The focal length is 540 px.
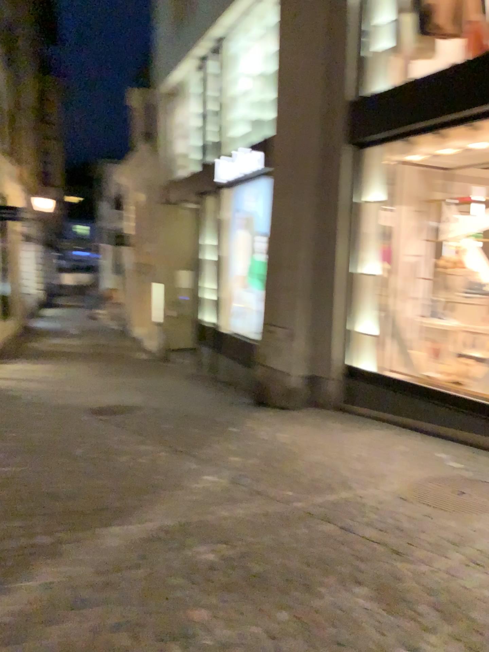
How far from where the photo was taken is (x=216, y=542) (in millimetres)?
2902

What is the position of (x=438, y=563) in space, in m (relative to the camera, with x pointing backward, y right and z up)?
(-2.72, 0.97, -1.22)

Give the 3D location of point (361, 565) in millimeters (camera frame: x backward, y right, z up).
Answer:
(-2662, 580, -1209)

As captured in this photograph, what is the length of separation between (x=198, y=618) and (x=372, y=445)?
280cm

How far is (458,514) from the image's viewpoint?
3.30 metres

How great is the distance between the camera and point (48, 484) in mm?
3842

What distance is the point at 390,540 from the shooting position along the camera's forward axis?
2.94 m

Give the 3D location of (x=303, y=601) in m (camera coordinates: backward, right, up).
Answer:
(-2.33, 0.26, -1.21)

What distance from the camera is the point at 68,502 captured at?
11.5 ft

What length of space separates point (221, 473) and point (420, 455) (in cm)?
162

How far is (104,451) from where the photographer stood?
4699 mm

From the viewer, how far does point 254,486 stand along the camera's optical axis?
3801 mm

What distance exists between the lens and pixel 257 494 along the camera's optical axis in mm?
3650

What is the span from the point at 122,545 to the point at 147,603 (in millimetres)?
613

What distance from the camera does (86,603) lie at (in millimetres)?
2293
